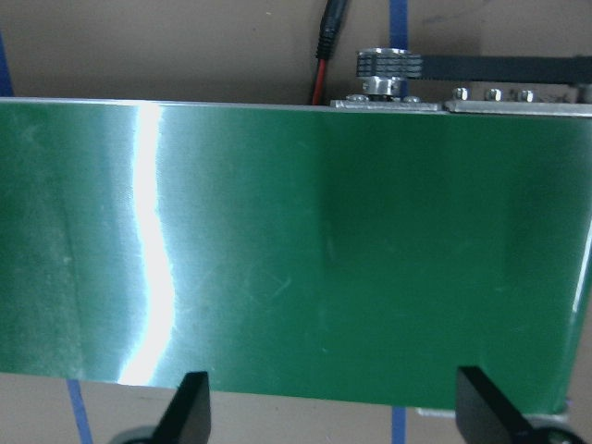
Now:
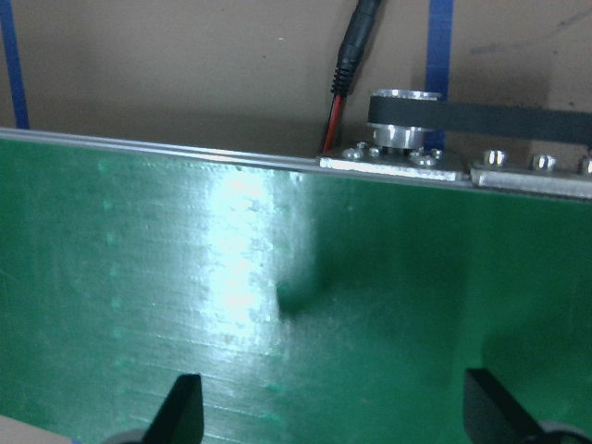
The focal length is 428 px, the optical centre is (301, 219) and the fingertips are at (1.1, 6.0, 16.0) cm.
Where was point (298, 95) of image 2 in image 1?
[285, 62]
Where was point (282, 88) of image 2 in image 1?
[272, 55]
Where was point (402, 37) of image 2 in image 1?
[370, 10]
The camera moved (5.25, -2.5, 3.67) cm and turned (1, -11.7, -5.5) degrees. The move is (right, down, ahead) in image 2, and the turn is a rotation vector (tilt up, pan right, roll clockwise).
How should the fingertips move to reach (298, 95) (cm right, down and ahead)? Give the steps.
Same point in image 1: (285, 62)
Lens distortion: small
Corrected for the turn = (285, 62) rotated by (-1, 11.7, 5.5) degrees = (388, 71)
Disparity in x = 388 − 298 = 90 px
Pixels from centre = 388 − 301 = 87 px
Depth = (focal length × move right − pixels from centre × move ahead) ÷ disparity = (428 × 5.25 − 87 × 3.67) ÷ 90 = (2247 − 319.29) ÷ 90 = 1927.71 ÷ 90 = 21.4 cm
Right of the camera = (x − centre x) × depth ÷ focal length = (298 − 301) × 21.4 ÷ 428 = -0.1 cm
Down from the camera = (y − centre y) × depth ÷ focal length = (95 − 219) × 21.4 ÷ 428 = -6.2 cm
From the fingertips = (right, down, depth) − fingertips = (-0.1, -6.2, 21.4) − (1.1, 6.0, 16.0) = (-1.2, -12.2, 5.4) cm
Between the fingers? no
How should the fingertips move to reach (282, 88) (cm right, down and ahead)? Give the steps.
Same point in image 1: (272, 55)
Lens distortion: small
Corrected for the turn = (272, 55) rotated by (-1, 11.7, 5.5) degrees = (375, 64)
Disparity in x = 375 − 282 = 93 px
Pixels from centre = 375 − 301 = 74 px
Depth = (focal length × move right − pixels from centre × move ahead) ÷ disparity = (428 × 5.25 − 74 × 3.67) ÷ 93 = (2247 − 271.58) ÷ 93 = 1975.42 ÷ 93 = 21.2 cm
Right of the camera = (x − centre x) × depth ÷ focal length = (282 − 301) × 21.2 ÷ 428 = -0.9 cm
Down from the camera = (y − centre y) × depth ÷ focal length = (88 − 219) × 21.2 ÷ 428 = -6.5 cm
From the fingertips = (right, down, depth) − fingertips = (-0.9, -6.5, 21.2) − (1.1, 6.0, 16.0) = (-2.0, -12.5, 5.2) cm
Between the fingers? no
